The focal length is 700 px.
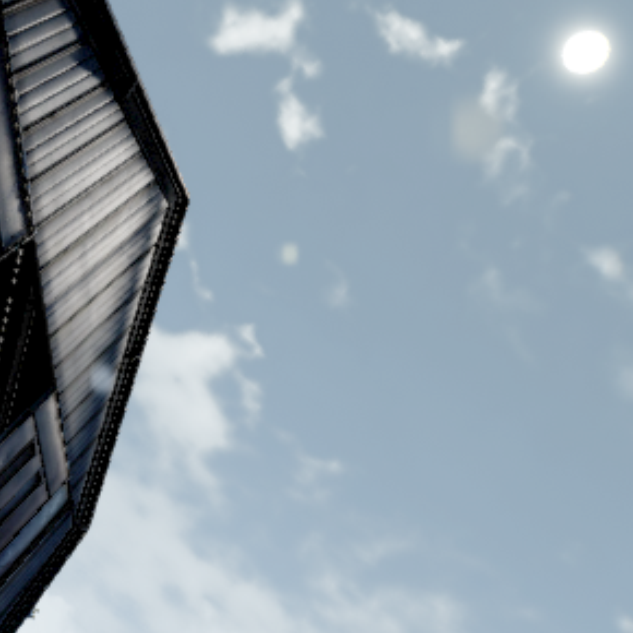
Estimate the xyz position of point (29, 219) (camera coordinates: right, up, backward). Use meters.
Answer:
(-6.67, 2.20, -14.85)

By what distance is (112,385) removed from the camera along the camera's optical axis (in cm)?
2273

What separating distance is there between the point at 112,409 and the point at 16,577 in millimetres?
6357

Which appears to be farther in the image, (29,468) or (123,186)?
(29,468)

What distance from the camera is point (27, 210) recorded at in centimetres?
1465

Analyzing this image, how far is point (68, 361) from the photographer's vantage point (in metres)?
19.4

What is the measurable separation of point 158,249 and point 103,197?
4.04 metres

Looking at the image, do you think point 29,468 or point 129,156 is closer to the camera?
point 129,156

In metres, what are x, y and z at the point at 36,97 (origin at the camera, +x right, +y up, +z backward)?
(-6.02, 4.58, -13.69)

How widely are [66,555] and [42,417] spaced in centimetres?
811

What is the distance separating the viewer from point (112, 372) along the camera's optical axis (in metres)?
22.3

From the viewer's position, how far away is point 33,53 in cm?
1312

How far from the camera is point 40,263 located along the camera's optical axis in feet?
53.0

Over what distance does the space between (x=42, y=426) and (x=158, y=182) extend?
7.86 metres

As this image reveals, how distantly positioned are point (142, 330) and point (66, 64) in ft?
34.3

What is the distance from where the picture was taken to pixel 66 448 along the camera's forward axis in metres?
21.0

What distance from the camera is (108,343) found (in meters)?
21.2

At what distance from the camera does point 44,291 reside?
16827 mm

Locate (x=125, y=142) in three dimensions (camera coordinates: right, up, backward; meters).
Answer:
(-5.21, 4.52, -17.47)

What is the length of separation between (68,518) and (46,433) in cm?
587
